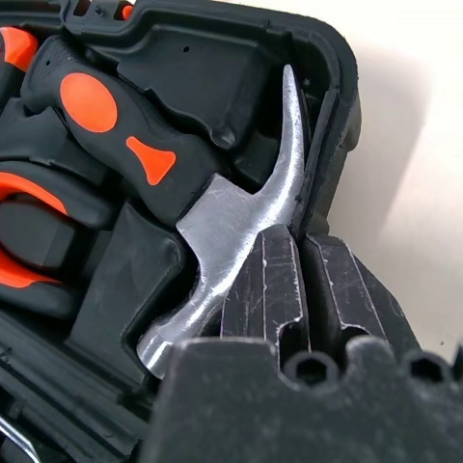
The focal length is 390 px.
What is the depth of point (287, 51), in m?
0.118
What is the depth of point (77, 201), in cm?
14.5
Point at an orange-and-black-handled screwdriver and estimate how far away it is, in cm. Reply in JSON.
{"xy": [170, 164], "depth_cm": 12.9}
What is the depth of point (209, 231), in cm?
11.4
